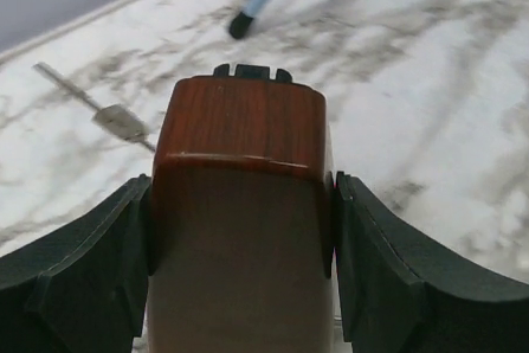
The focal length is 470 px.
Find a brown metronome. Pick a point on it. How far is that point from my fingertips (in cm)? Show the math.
Where the fingertips would meet: pixel (245, 190), depth ≈ 14.9 cm
Brown metronome: pixel (240, 303), depth ≈ 11.1 cm
Forward = object depth − fingertip depth = 11.1 − 14.9 = -3.8 cm
Right of the fingertips ≈ 0.1 cm
Down from the fingertips ≈ 2.2 cm
Distance = √(forward² + right² + down²) = √((-3.8)² + 0.1² + 2.2²) = 4.4 cm
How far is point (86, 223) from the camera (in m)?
0.103
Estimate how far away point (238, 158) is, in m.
0.098
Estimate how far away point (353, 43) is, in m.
0.399
